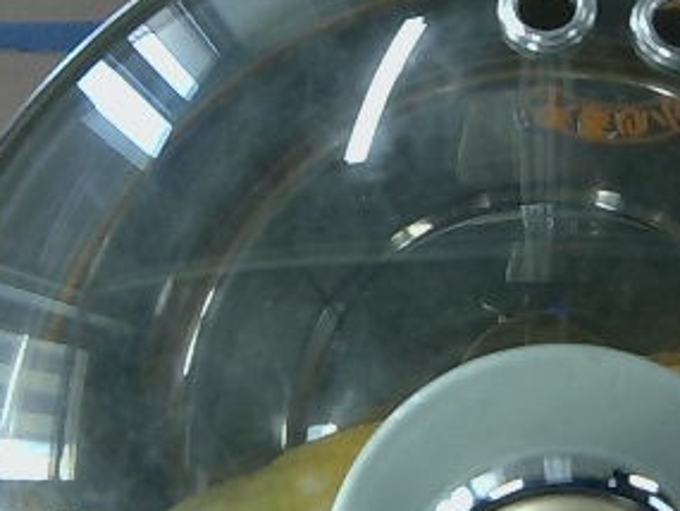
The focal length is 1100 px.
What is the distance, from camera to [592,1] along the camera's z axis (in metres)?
0.21

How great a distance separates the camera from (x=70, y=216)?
227mm

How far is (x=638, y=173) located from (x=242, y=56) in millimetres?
97

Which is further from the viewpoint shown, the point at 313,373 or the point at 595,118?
the point at 313,373

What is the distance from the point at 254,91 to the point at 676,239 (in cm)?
10.9

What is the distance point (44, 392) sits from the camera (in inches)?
9.21

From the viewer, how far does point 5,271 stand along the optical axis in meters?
0.22

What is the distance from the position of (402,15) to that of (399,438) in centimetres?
9.8

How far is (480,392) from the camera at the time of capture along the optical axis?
0.527 feet

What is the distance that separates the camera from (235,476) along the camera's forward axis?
0.839ft

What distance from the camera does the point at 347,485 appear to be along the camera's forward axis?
0.529 ft

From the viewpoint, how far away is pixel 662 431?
15.7cm

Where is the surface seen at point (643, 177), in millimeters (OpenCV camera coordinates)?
(72, -18, 256)

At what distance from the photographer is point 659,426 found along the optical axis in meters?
0.16

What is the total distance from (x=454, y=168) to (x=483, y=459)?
0.11m

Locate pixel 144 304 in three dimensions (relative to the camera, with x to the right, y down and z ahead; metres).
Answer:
(-0.041, 0.010, 0.245)

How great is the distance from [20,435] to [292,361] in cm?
6.1

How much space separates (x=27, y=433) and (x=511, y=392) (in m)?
0.11

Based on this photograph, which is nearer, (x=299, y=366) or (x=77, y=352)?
(x=77, y=352)

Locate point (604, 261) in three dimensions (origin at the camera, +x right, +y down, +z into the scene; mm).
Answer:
(65, 2, 267)
